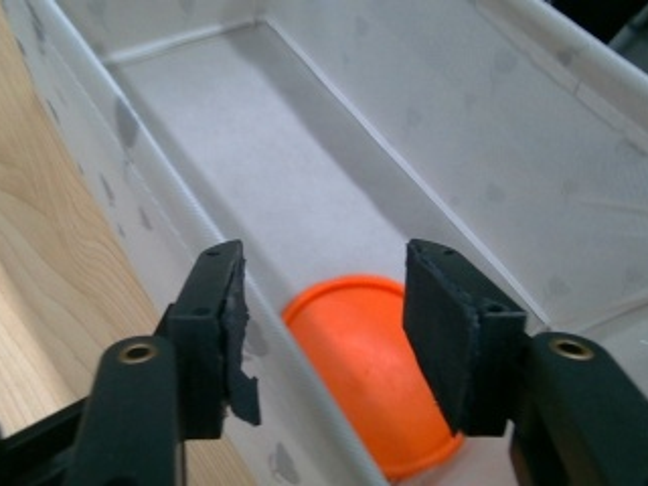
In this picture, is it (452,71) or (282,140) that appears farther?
(282,140)

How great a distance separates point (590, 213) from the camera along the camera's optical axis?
13.10 inches

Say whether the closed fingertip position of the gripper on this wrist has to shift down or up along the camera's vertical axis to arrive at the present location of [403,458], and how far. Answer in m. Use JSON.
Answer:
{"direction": "down", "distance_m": 0.138}

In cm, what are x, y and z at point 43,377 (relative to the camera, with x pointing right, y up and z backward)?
(-18.9, -9.1, -28.0)

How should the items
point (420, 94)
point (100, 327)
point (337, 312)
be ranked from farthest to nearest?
1. point (420, 94)
2. point (337, 312)
3. point (100, 327)

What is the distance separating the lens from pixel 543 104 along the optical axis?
0.324 metres

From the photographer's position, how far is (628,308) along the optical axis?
1.091 feet

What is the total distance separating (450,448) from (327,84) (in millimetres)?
368

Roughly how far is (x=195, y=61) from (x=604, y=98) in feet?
1.199

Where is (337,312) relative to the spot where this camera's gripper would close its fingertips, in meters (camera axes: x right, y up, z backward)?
(0.010, -0.046, -0.234)

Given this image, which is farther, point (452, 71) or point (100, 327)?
point (452, 71)

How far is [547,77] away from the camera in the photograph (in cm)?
31.2

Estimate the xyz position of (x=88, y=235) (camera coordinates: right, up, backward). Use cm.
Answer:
(-18.8, 0.6, -33.5)

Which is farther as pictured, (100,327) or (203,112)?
(203,112)

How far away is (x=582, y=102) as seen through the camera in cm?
30.3

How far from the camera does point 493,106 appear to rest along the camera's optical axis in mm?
354

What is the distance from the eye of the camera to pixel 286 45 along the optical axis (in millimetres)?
498

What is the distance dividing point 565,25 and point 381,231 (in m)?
0.200

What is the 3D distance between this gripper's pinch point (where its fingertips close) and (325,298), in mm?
240

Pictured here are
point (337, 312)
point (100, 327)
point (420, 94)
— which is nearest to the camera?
point (100, 327)

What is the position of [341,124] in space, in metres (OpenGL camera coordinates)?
(0.017, 0.122, -0.458)

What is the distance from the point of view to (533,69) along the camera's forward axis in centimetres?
31.7

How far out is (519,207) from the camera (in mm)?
377

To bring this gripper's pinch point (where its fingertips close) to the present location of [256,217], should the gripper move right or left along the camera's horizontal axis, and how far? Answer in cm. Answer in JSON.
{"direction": "left", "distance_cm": 5.9}

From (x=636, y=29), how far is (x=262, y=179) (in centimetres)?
143.1

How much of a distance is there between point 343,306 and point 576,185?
0.191 meters

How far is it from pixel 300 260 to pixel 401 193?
0.421ft
